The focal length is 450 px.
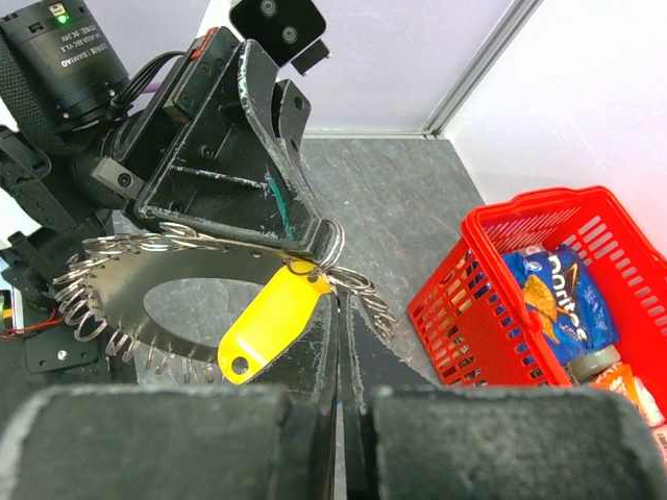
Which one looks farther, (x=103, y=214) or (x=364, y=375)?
(x=103, y=214)

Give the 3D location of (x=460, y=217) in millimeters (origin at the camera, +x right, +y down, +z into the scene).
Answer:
(254, -66, 892)

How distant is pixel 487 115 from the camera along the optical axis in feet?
3.007

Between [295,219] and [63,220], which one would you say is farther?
[63,220]

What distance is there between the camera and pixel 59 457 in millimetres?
32

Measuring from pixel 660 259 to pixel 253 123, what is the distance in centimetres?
68.1

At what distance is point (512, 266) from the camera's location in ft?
2.064

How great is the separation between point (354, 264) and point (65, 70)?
21.41 inches

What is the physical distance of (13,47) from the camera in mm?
227

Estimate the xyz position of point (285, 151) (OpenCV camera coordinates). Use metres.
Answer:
(-0.020, -0.041, 0.188)

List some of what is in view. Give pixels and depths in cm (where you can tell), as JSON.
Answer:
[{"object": "yellow key", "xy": [268, 321], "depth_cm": 14.8}, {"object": "red basket", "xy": [530, 203], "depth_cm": 58.6}, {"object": "keyring", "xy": [129, 286]}]

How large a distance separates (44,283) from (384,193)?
22.55 inches

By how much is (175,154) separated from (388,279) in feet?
1.910

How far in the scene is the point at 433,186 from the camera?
0.909m

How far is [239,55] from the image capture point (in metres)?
0.215

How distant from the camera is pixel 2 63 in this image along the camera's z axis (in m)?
0.229

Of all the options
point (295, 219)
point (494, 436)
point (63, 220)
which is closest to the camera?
point (494, 436)

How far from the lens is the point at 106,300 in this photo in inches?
7.51
